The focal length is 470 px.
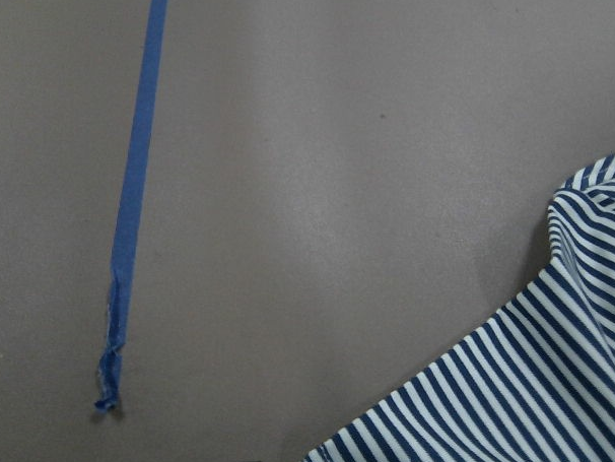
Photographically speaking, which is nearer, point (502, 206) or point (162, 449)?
point (162, 449)

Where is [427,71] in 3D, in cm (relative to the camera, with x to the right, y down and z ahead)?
(6.6, -8.8, 26.1)

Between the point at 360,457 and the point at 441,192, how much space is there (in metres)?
0.122

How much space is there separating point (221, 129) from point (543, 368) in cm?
17.7

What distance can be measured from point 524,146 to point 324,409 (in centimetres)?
16.2

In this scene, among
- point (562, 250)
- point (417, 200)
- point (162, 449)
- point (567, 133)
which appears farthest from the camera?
point (567, 133)

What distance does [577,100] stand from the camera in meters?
0.255

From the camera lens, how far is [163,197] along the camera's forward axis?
21.5 centimetres

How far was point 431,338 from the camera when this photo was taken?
189 mm

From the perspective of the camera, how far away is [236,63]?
10.13 inches

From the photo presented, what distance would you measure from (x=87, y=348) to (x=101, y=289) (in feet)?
0.080

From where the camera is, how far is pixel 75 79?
0.248m

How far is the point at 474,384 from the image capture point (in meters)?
0.179

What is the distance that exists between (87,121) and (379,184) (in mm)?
148

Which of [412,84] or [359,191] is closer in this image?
[359,191]

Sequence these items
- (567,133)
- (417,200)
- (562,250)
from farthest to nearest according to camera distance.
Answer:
1. (567,133)
2. (417,200)
3. (562,250)

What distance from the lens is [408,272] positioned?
202mm

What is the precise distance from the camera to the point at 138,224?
20.8 centimetres

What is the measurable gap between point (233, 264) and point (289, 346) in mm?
43

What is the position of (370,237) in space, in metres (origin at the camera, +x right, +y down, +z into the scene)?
(0.028, 0.003, 0.210)

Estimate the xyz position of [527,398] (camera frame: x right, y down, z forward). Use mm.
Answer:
(83, 63, 178)

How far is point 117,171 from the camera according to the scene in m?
0.221

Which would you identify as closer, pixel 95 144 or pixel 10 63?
pixel 95 144
